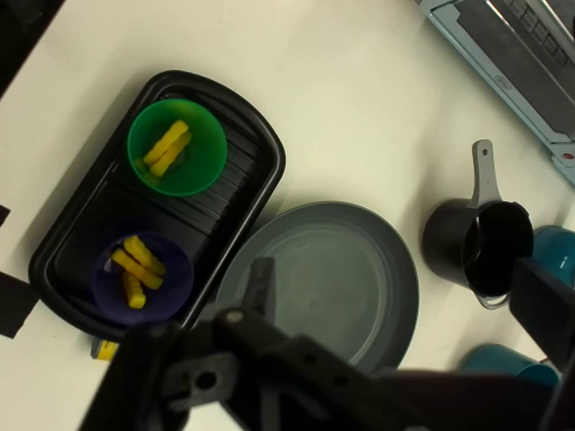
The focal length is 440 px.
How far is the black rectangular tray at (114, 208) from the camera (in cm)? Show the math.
Actual span: about 15.2 cm
Edge pixels: (91, 167), (230, 259)
Span in the image = sqrt((230 - 91)^2 + (259 - 167)^2) = 167 px
Distance = focal length * actual span / span in the image = 440 * 15.2 / 167 = 40.0 cm
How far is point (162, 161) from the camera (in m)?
0.401
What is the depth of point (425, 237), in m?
0.557
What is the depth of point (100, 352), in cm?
40.3
